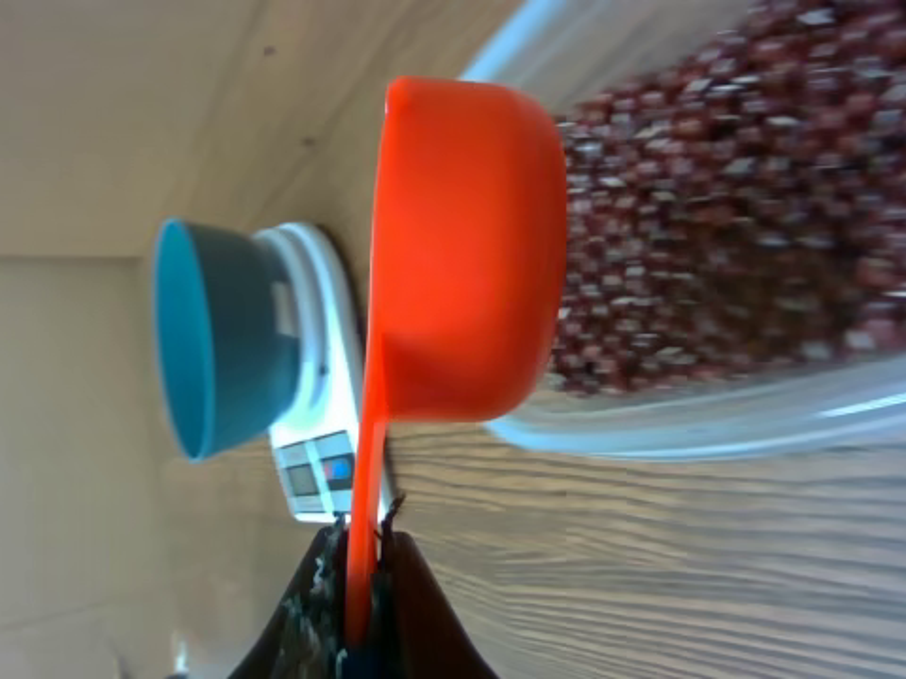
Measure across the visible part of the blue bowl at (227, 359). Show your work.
True size ≈ 13.8 cm
Edge pixels: (212, 229), (239, 444)
Apparent size = √((239 − 212)² + (444 − 229)²) = 217 px
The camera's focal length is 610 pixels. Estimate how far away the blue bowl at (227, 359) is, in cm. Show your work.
Distance from the camera = focal length × true size ÷ apparent size = 610 × 13.8 ÷ 217 = 38.8 cm
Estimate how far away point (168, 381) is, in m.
0.485
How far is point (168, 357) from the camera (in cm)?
49.0
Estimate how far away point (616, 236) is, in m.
0.184
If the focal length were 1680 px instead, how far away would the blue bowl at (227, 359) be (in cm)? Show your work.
Distance from the camera = focal length × true size ÷ apparent size = 1680 × 13.8 ÷ 217 = 106.8 cm
